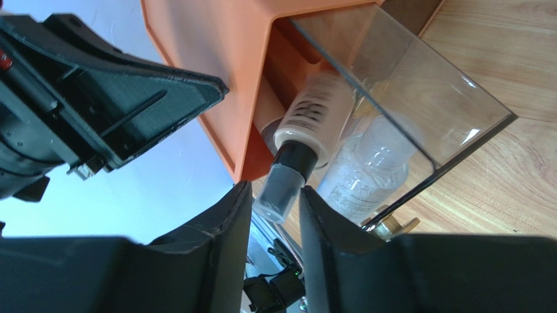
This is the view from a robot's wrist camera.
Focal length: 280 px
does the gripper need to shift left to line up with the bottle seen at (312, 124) nope
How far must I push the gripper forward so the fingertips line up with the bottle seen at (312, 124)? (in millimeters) 34 mm
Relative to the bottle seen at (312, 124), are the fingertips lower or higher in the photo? lower
